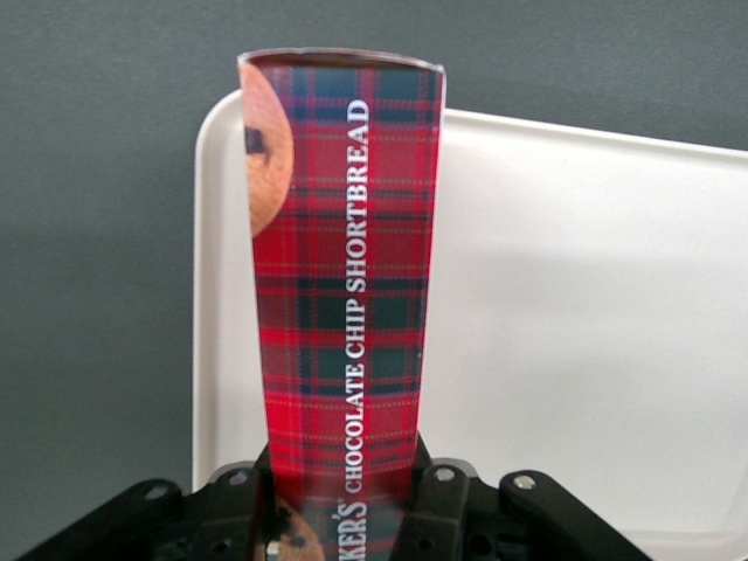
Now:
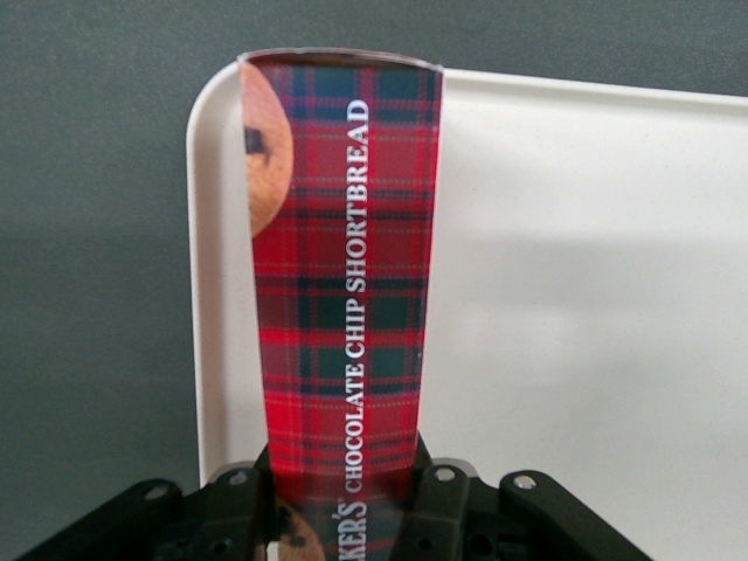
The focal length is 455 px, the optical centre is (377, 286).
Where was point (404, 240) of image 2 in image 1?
moved
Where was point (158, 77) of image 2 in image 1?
[183, 95]
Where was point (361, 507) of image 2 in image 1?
moved
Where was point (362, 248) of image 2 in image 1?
moved
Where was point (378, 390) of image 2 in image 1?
moved
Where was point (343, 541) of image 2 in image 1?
moved
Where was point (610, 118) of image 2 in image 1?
[543, 145]
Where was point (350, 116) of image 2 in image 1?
moved
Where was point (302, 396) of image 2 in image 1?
moved
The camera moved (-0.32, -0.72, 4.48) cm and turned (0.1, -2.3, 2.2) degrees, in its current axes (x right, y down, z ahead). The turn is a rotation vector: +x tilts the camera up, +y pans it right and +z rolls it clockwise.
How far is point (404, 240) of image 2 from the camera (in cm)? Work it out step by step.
Match in image 1: it moved, so can't triangulate
Depth: about 10.8 cm
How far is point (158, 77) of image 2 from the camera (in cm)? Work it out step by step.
Match in image 1: (183, 95)
Lens distortion: small
With the camera's turn undone = (183, 95) rotated by (-0.1, 2.3, -2.2) degrees = (197, 106)
Disparity in x = 197 - 158 = 39 px
Pixels from centre = 197 - 377 = -180 px
Depth = (focal length * move right - pixels from centre * move ahead) / disparity = (455 * (-0.32) - (-180) * 4.48) / 39 = (-145.6 - (-806.4)) / 39 = 660.8 / 39 = 16.9 cm
